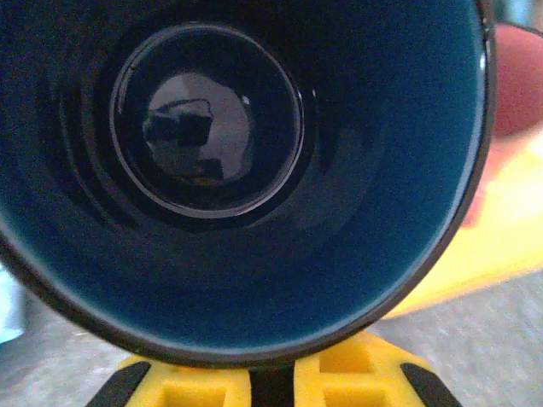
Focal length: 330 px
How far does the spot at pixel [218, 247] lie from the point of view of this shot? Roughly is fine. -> Roughly 11 cm.
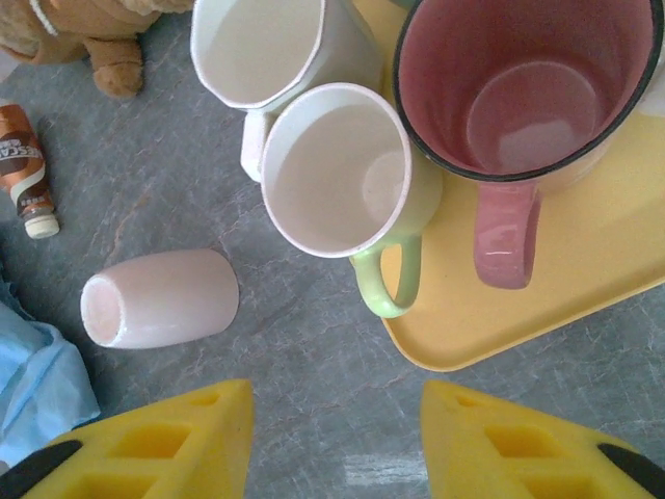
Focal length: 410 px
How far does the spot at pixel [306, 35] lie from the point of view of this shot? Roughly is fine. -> Roughly 22 cm.
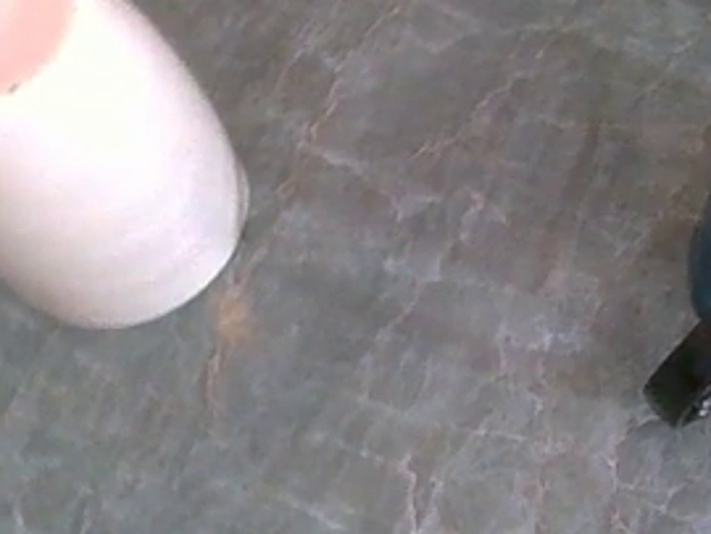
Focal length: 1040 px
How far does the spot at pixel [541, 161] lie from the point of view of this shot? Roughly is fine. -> Roughly 34 cm.
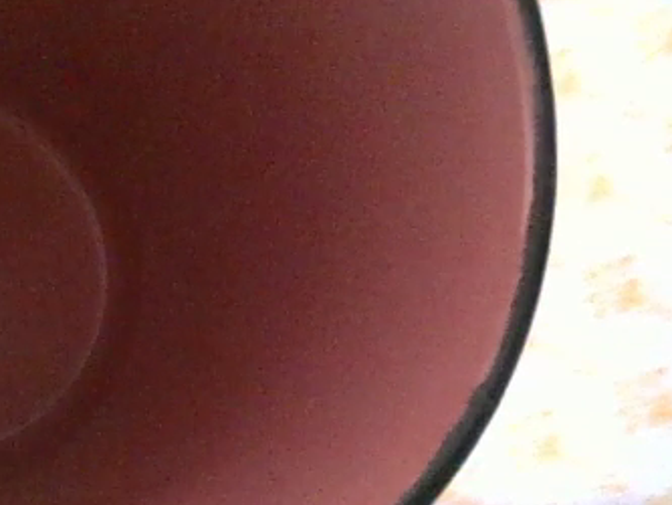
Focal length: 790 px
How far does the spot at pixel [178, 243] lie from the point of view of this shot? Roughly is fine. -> Roughly 12 cm.
